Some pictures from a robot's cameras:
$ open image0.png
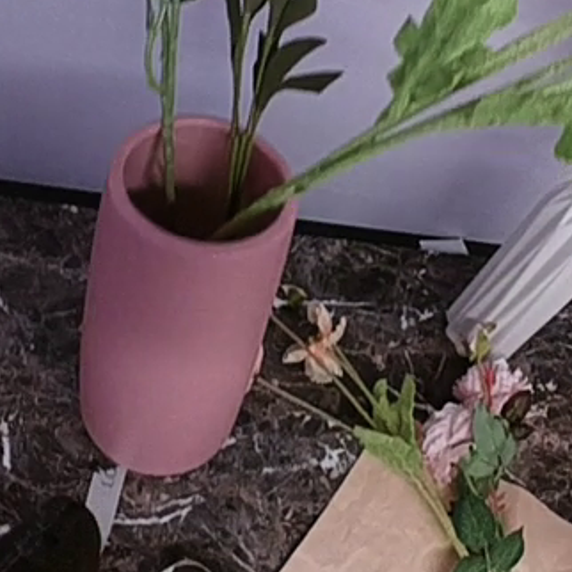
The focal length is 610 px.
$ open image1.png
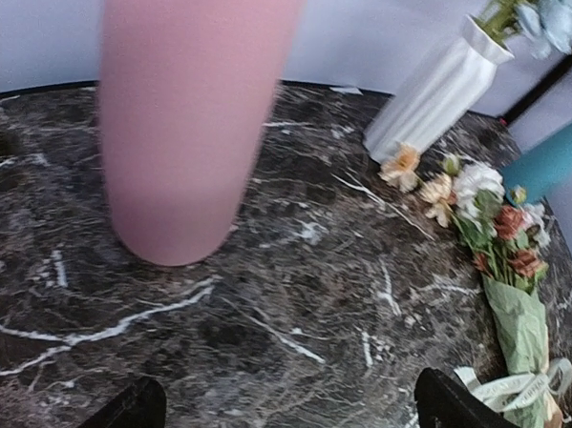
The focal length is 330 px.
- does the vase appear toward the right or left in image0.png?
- left
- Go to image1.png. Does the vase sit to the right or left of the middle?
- right
